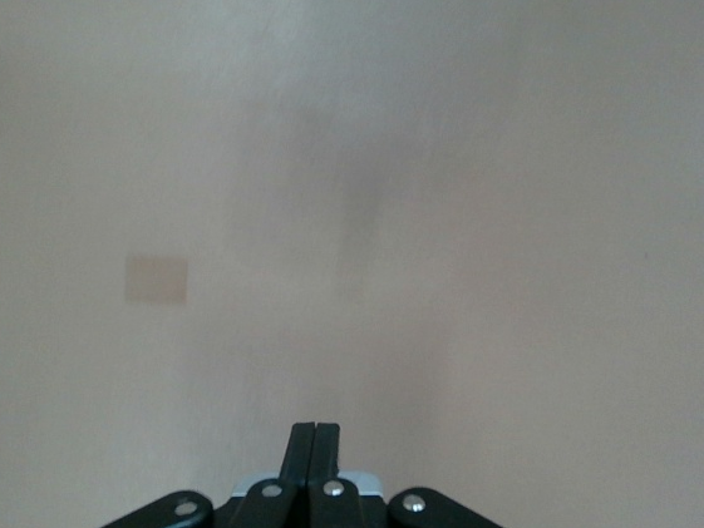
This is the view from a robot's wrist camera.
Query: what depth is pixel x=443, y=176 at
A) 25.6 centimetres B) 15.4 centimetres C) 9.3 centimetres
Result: A
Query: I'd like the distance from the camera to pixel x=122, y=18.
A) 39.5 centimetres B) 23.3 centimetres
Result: B
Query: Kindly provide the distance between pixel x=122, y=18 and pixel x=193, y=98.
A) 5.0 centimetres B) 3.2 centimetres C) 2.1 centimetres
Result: A
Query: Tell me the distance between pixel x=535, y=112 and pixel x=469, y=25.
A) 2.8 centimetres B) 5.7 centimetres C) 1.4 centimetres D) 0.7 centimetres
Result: B
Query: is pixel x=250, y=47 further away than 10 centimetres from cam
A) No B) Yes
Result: B
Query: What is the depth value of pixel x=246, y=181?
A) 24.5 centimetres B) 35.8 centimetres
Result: A
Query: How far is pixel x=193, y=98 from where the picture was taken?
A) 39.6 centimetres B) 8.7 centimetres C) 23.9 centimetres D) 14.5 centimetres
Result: C
